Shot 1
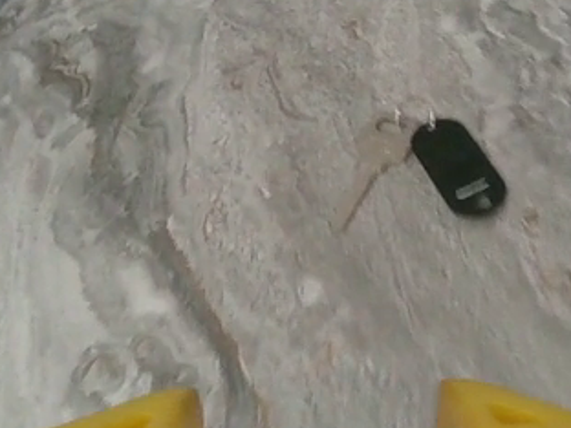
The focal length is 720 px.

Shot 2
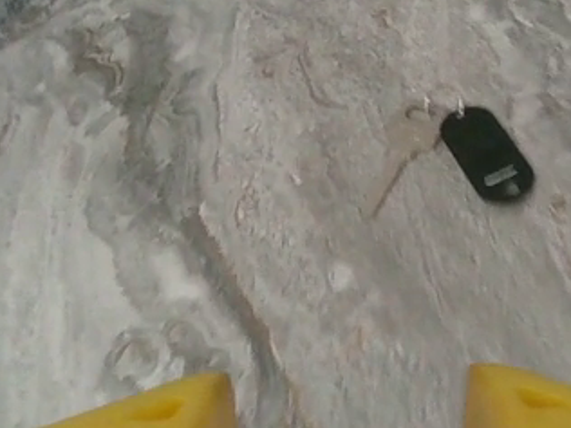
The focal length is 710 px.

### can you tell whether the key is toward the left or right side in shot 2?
Right.

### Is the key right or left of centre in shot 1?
Right.

